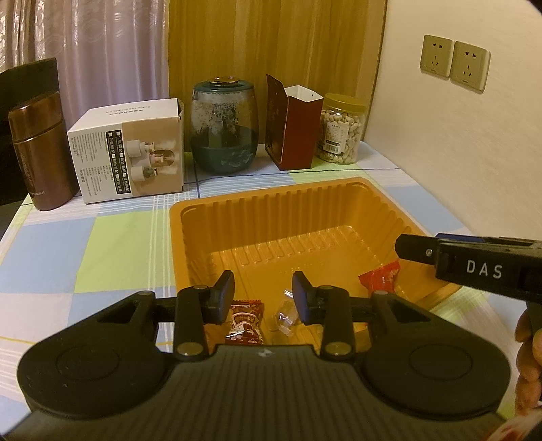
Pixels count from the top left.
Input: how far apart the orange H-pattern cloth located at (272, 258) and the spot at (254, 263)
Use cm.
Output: I can't find the orange H-pattern cloth in this picture.
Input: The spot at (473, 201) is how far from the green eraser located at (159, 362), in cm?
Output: I can't see the green eraser here.
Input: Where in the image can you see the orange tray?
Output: (338, 207)
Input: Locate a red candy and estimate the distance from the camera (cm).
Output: (379, 276), 25.2 cm
